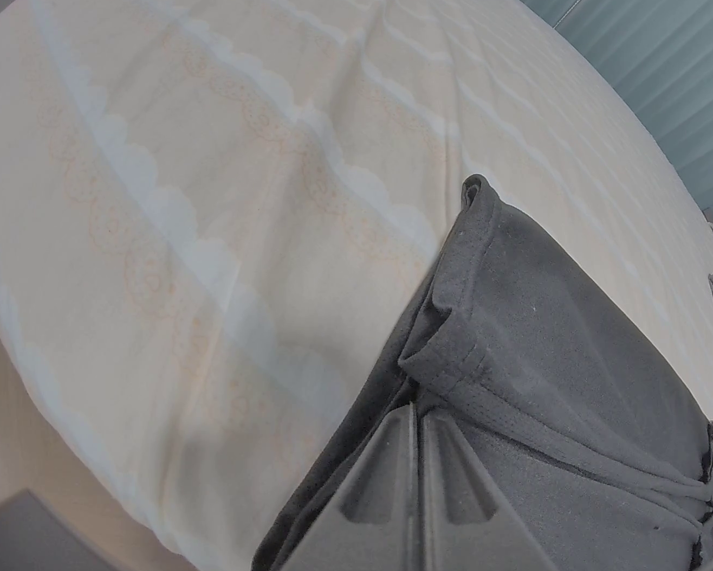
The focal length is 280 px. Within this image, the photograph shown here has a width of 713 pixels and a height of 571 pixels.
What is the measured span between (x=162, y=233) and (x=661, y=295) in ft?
1.332

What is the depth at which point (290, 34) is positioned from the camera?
14.3 centimetres

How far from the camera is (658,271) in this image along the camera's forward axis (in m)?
0.205

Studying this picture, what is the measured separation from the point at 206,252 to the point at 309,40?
15.5 cm

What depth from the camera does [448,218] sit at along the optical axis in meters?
0.129

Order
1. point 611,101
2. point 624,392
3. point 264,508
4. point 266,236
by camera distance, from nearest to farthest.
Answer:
point 264,508 → point 266,236 → point 624,392 → point 611,101

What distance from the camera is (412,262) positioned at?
0.371 ft

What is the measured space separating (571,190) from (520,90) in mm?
131

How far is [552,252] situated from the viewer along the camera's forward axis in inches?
5.11

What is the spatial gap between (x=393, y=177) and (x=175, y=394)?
0.394 feet

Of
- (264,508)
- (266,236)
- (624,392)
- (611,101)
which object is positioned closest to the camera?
(264,508)

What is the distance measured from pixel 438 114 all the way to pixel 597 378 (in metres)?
0.191

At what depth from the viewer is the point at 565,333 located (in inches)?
4.78

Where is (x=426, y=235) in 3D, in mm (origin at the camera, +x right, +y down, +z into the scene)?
(30, -22, 121)

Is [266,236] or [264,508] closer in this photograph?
[264,508]

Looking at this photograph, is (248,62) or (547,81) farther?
(547,81)

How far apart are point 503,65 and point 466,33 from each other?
0.060m

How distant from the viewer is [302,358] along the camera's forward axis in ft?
0.296

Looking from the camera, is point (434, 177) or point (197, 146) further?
point (434, 177)

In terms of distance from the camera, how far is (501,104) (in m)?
0.193

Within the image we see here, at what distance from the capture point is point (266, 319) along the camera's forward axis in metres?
0.091

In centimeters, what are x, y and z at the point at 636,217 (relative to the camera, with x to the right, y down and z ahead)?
(33.1, -8.0, 22.6)

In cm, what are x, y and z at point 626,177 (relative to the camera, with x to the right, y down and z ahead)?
(37.3, -15.3, 26.3)
